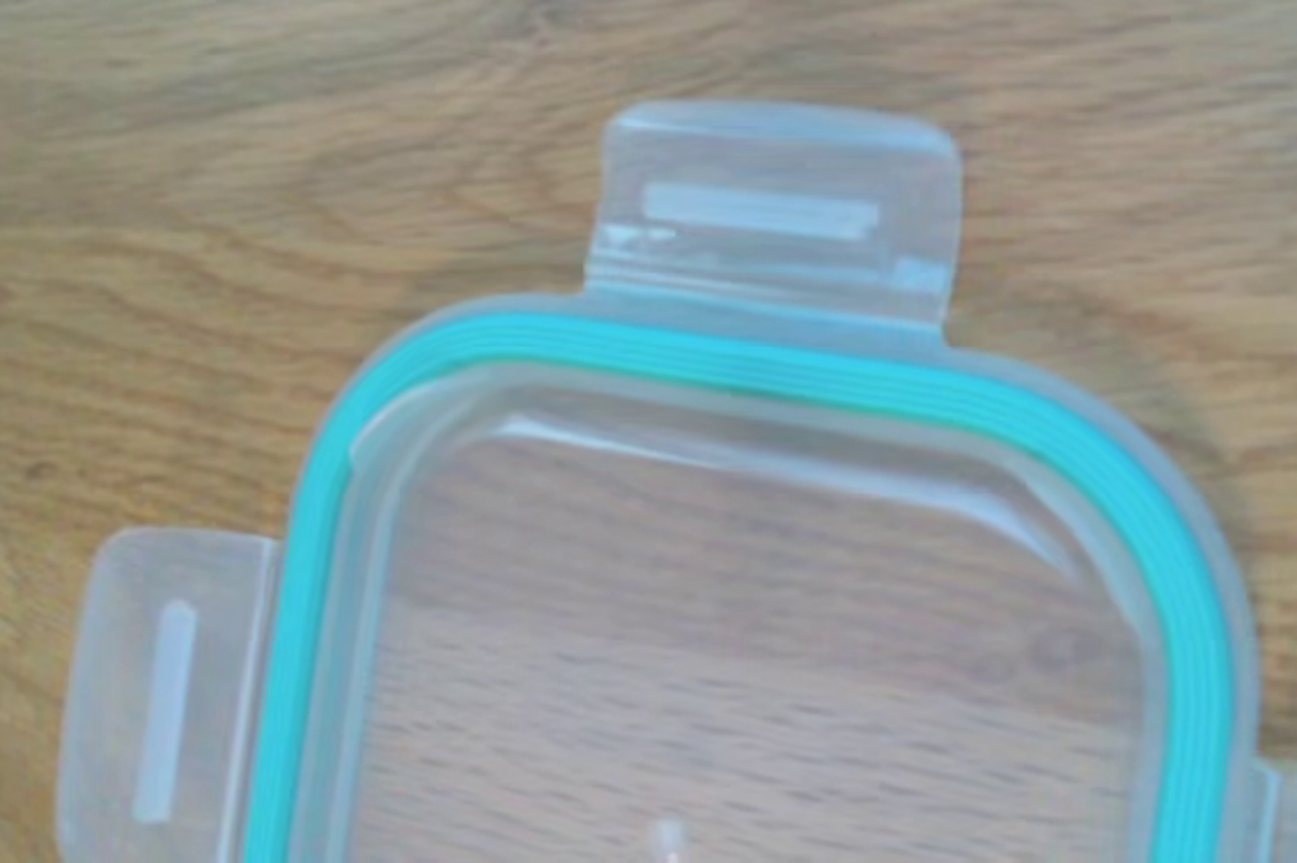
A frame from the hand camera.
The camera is 6.4 in above the table.
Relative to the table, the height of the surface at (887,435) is 0.0 in.
